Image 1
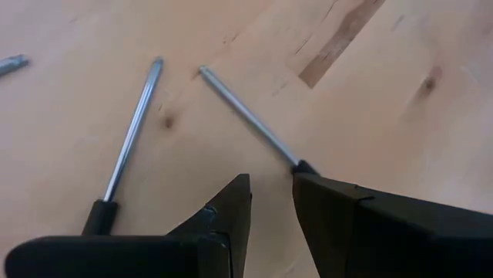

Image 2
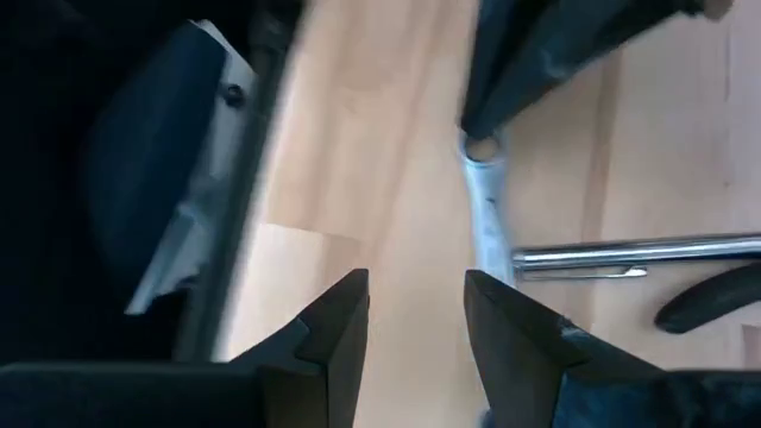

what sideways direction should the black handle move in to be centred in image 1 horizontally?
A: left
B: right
B
